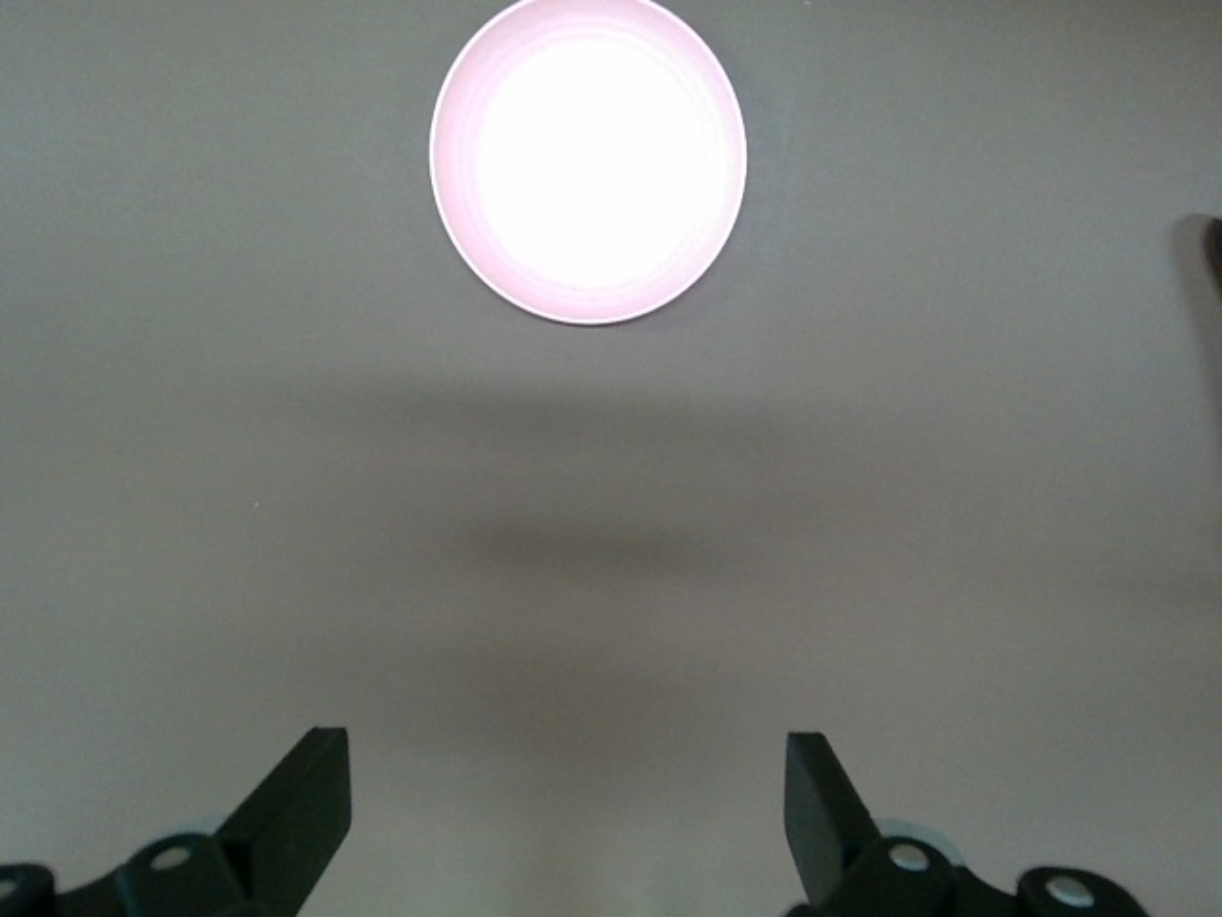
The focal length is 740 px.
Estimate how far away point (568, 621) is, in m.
0.554
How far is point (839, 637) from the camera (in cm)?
55.9
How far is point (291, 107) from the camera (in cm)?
47.0
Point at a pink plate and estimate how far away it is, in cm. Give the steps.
Position in the image: (589, 161)
Edge pixels: (430, 163), (747, 163)
Size in pixels = 747 − 430 = 317 px
True size ≈ 19.9 cm
Depth = focal length × true size ÷ size in pixels = 740 × 19.9 ÷ 317 = 46.5 cm
